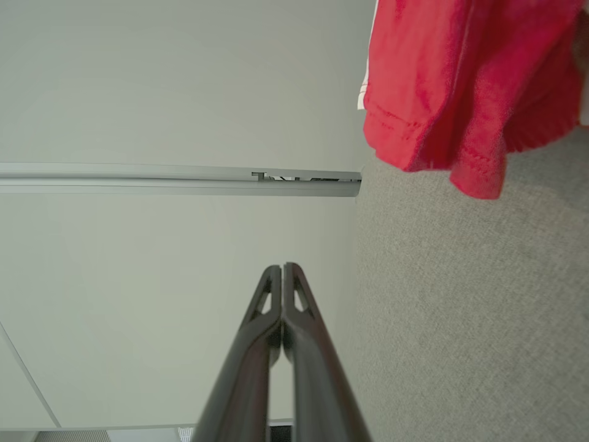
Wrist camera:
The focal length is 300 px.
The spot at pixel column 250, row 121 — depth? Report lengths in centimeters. approximately 67.0 cm
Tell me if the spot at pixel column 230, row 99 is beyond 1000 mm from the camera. no
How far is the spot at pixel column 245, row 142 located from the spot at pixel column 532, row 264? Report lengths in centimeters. approximately 61.7 cm
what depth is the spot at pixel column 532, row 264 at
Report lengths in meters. approximately 0.146 m
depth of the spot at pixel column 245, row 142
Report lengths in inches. approximately 27.0 in
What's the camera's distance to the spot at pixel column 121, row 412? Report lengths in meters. approximately 0.904 m
